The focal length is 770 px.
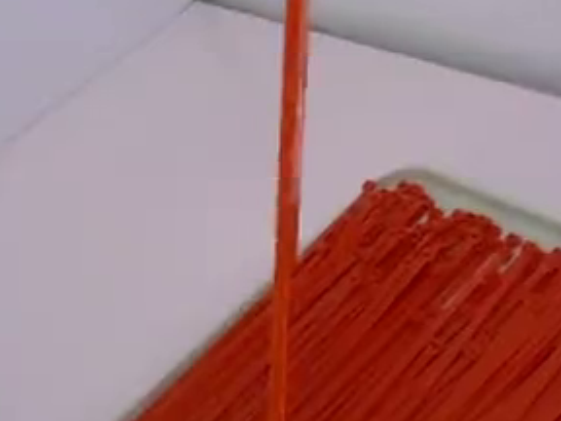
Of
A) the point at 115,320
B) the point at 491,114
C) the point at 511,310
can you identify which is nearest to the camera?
the point at 511,310

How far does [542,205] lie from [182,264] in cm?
26.5

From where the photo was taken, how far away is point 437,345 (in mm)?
451

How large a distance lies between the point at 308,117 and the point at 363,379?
29.0 cm

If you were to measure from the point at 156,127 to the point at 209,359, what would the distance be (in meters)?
0.304

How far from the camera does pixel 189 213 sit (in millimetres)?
626

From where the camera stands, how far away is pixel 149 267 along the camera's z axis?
1.944ft

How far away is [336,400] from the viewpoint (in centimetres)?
44.5

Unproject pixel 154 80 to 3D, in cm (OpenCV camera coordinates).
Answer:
(-13.1, -13.4, 80.4)

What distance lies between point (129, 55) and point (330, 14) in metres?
0.235

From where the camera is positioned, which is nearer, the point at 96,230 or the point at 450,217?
the point at 450,217

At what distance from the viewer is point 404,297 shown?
1.593 feet

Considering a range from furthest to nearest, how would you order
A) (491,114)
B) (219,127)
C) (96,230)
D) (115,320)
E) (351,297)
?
(219,127)
(96,230)
(491,114)
(115,320)
(351,297)

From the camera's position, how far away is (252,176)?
0.636 m

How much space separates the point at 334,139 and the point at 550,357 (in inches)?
11.18

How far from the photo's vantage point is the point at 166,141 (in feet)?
2.344

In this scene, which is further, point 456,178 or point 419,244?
point 456,178

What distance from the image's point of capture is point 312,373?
46.4cm

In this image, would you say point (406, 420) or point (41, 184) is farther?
point (41, 184)

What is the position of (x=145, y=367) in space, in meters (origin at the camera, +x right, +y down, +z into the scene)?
(-0.093, 0.108, 0.519)

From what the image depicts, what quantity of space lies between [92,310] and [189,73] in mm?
309

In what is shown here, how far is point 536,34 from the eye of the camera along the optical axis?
0.600 m

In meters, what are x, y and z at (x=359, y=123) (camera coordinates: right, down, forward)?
(0.066, -0.072, 0.648)
